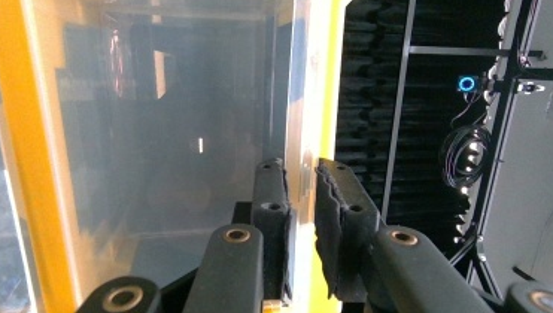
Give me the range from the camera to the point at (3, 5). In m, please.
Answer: 0.09 metres
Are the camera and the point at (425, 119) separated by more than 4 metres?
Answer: No
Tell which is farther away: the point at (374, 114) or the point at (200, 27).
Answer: The point at (374, 114)
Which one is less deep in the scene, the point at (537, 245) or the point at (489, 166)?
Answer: The point at (489, 166)
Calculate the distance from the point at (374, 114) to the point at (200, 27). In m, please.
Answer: 1.99 metres
